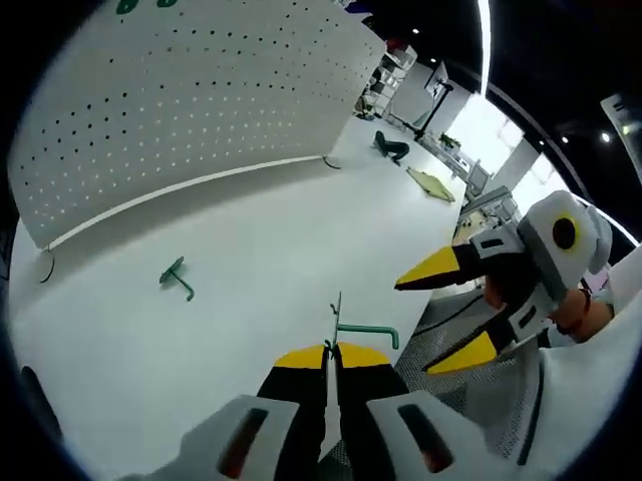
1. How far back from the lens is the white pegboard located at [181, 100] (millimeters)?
~180 millimeters
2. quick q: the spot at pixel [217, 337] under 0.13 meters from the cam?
No
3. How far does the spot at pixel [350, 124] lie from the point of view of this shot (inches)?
~39.2 inches
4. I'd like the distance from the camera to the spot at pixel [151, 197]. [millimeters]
~250 millimeters
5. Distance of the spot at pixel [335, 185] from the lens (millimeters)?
~481 millimeters
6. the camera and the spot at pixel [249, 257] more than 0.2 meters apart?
Yes
